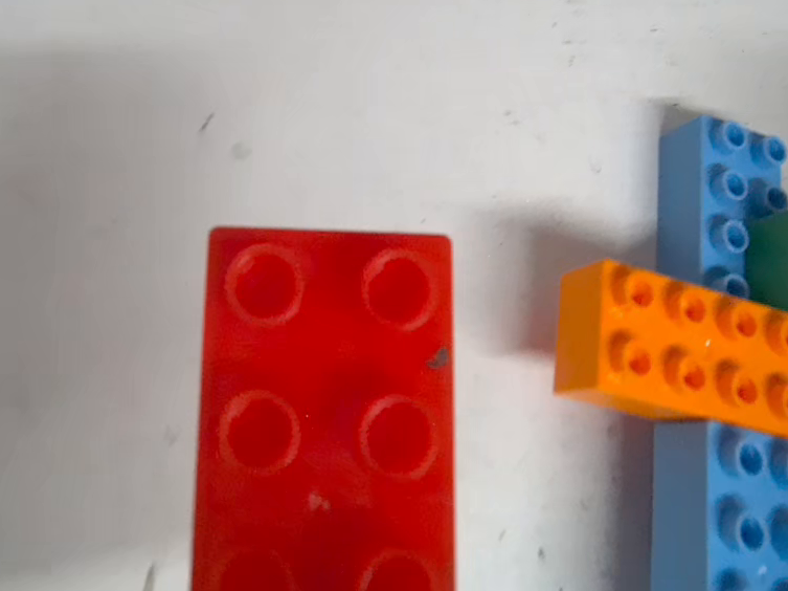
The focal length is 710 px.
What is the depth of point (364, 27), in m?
0.220
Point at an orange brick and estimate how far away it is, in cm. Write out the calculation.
Location: (665, 350)
Edge pixels: (668, 418), (701, 287)
Size in the image = √((701 − 668)² + (418 − 287)²) = 135 px
True size ≈ 3.3 cm
Depth = focal length × true size / size in the image = 710 × 3.3 / 135 = 17.4 cm
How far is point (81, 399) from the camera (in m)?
0.173
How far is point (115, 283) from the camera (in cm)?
18.1
